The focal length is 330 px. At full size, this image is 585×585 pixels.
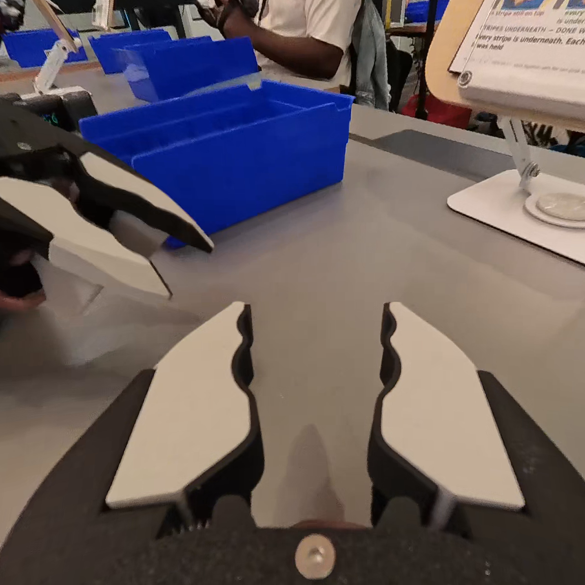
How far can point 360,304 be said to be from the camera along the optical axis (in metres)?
0.29

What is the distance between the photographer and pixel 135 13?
325.9 cm

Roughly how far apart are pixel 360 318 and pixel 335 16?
1.21 m

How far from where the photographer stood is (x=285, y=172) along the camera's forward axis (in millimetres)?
429

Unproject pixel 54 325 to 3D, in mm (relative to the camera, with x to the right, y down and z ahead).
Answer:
(-213, 32, 317)

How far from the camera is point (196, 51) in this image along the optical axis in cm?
86.4

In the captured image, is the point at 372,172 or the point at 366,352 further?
the point at 372,172

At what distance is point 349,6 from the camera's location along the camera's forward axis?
111.2 cm

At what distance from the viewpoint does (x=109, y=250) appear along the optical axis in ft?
0.59

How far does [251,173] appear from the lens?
0.40 meters

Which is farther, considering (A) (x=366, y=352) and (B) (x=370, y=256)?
(B) (x=370, y=256)

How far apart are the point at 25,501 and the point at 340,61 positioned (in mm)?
1376

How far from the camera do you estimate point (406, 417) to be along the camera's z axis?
0.07m

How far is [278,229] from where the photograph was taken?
412 mm

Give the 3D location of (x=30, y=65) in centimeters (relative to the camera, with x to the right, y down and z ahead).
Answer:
(-110.7, -96.4, 164.8)

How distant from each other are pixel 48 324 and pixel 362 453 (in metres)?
0.30

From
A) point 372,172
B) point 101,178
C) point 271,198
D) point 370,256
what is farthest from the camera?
point 372,172

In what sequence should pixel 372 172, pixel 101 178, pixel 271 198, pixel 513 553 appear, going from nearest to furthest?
pixel 513 553 < pixel 101 178 < pixel 271 198 < pixel 372 172

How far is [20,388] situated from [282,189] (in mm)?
335

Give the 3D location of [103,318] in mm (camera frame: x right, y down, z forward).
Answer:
(-169, 26, 317)

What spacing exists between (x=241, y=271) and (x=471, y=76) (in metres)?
0.28

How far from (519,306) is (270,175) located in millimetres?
306

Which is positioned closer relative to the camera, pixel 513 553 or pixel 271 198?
pixel 513 553
